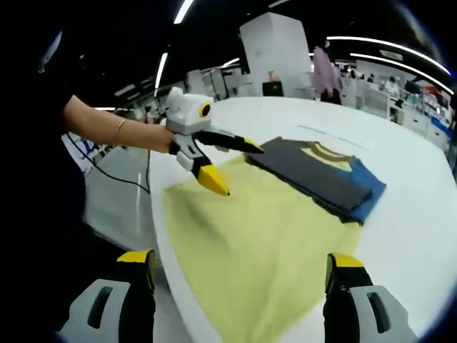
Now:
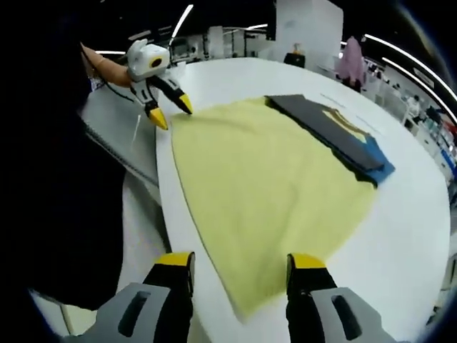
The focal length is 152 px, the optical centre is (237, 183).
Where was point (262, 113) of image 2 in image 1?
[242, 175]
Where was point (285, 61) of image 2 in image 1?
[263, 92]
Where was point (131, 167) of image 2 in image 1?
hidden
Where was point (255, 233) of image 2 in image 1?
[242, 301]
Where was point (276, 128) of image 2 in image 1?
[256, 191]
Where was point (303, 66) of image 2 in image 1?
[281, 92]
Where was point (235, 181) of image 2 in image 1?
[222, 258]
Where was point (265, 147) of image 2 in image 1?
[247, 217]
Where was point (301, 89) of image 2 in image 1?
[279, 129]
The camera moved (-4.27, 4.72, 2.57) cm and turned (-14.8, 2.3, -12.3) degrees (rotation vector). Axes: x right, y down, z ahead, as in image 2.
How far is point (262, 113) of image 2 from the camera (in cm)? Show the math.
Same point in image 1: (242, 175)
Lens distortion: too large to triangulate
Depth by eye ≈ 29.3 cm
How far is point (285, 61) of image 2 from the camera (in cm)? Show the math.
Same point in image 1: (263, 92)
Lens distortion: too large to triangulate
Depth by eye ≈ 196.6 cm
